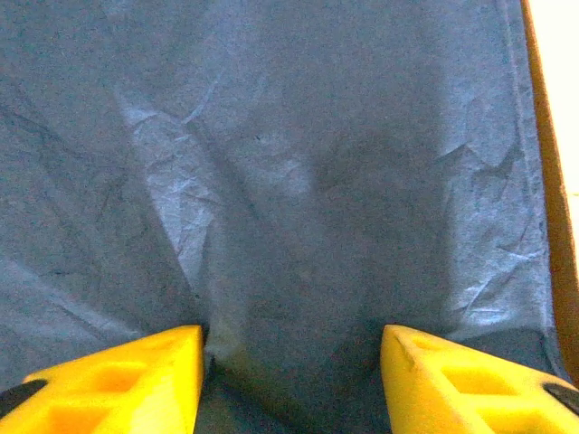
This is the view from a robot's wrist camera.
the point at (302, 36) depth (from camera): 0.090 meters
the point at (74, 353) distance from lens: 0.092 meters
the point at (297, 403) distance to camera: 0.090 meters
